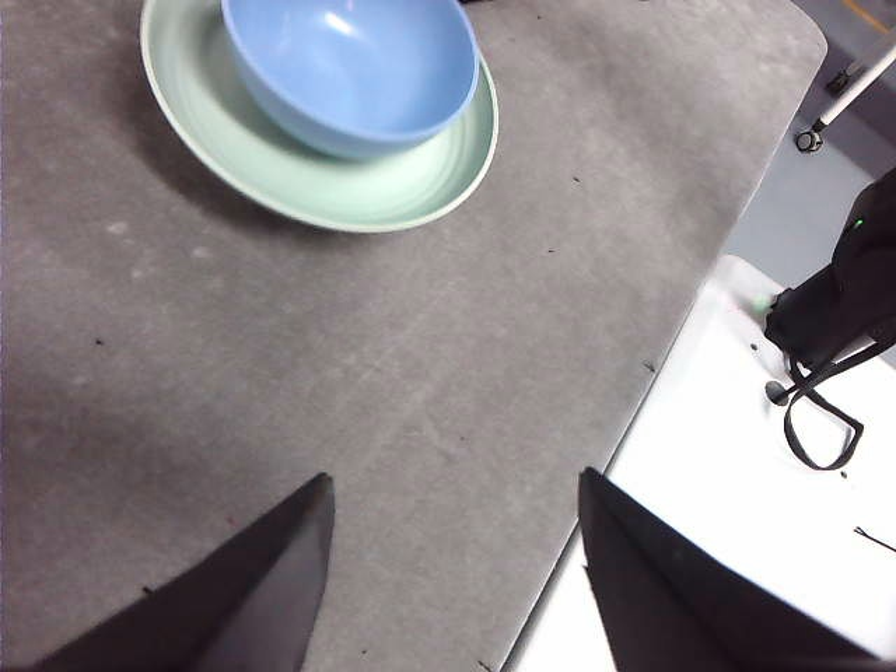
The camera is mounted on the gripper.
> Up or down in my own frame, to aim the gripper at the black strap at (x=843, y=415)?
down
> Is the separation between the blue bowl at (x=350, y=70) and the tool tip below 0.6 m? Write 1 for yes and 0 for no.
1
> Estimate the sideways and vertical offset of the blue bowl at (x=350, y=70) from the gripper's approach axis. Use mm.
left by 73; up by 88
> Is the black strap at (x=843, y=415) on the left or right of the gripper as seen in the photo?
right
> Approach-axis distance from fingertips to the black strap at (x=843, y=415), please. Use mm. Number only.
313
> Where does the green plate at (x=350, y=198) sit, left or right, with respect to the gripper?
left
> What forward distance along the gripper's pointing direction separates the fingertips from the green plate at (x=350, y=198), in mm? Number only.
303
